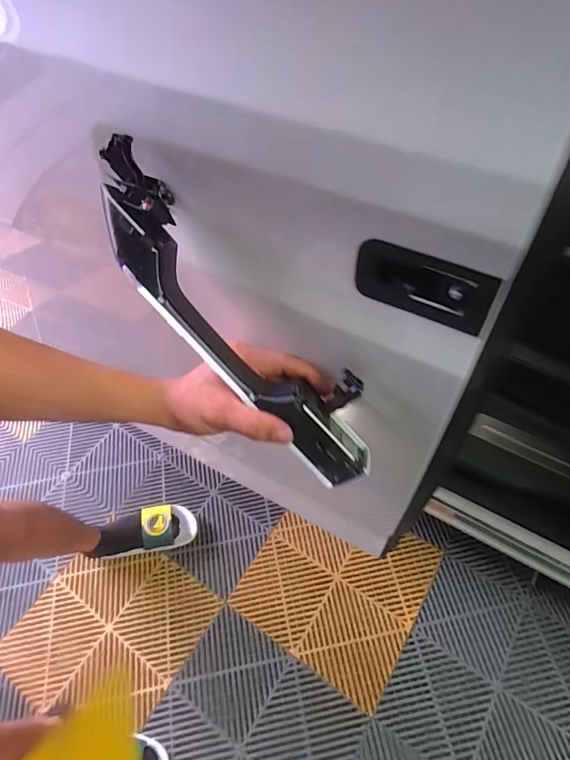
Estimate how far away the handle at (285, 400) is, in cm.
32.9
